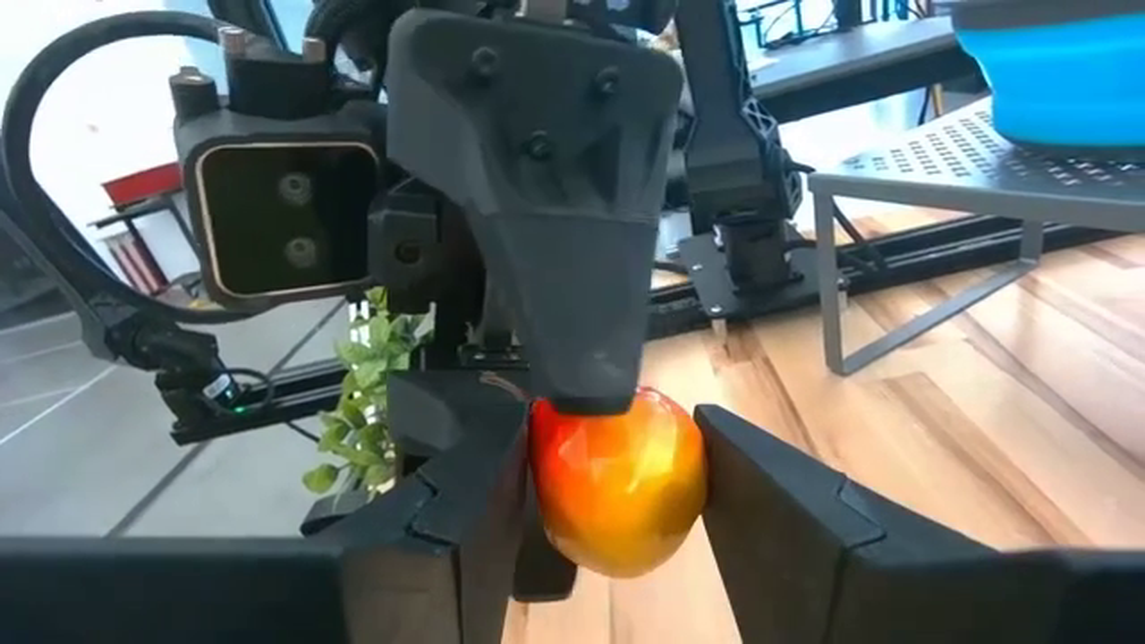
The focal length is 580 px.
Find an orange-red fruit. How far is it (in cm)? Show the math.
Location: (616, 482)
Edges: (537, 495), (705, 474)
Size in pixels = √((705 - 537)² + (495 - 474)²) = 169 px
Real size ≈ 2.6 cm
Depth = focal length · real size / size in pixels = 580 · 2.6 / 169 = 8.9 cm
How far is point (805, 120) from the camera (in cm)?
83.3
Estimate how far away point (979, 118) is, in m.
0.360
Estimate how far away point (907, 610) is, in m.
0.051
